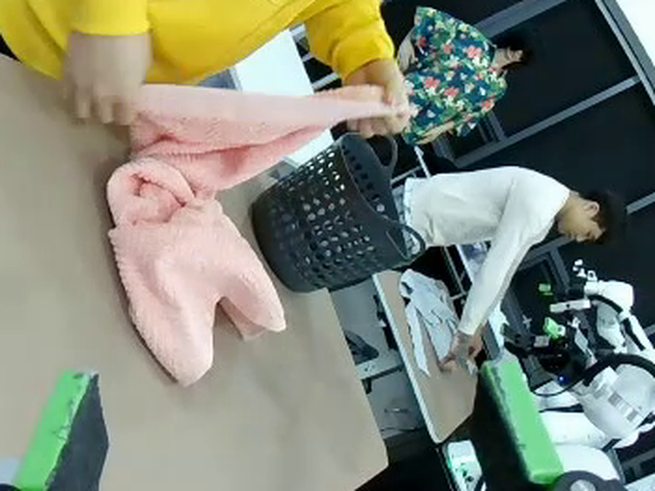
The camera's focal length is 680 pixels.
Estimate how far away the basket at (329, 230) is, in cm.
113.3
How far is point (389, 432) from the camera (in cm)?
211.7
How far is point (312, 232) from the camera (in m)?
1.07
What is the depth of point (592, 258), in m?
4.54
